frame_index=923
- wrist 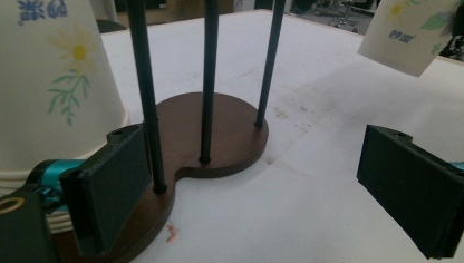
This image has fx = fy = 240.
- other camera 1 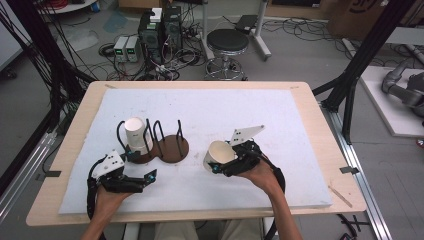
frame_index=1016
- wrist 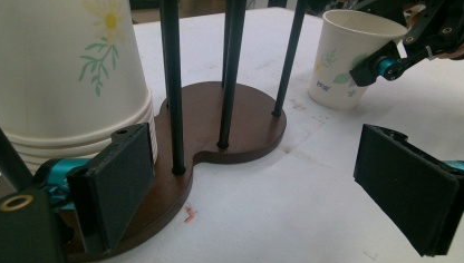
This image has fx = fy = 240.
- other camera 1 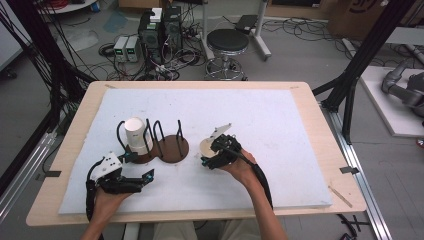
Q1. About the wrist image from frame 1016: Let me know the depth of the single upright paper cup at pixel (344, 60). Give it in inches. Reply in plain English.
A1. The single upright paper cup at pixel (344, 60) has a depth from the camera of 9 inches.

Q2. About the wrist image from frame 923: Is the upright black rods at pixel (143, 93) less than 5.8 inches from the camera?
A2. Yep.

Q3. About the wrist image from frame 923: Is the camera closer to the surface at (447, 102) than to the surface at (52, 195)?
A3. Nope.

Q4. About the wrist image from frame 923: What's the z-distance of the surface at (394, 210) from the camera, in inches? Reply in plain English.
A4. Looking through the camera, the surface at (394, 210) is about 3 inches away.

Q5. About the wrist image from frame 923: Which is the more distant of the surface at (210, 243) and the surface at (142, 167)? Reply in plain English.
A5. Comparing the surface at (142, 167) and the surface at (210, 243), the more distant object is the surface at (210, 243).

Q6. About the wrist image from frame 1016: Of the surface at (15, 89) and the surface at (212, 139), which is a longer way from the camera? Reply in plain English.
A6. Between the surface at (15, 89) and the surface at (212, 139), the one lying at greater depth is the surface at (212, 139).

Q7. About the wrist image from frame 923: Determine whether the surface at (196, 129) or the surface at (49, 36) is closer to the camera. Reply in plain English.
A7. Of the surface at (196, 129) and the surface at (49, 36), the one in front from the camera's view is the surface at (49, 36).

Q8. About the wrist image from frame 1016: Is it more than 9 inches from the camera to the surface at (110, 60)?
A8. Nope.

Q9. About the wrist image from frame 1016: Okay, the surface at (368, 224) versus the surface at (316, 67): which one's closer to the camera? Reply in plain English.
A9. Between the surface at (368, 224) and the surface at (316, 67), the one that comes first in depth is the surface at (368, 224).

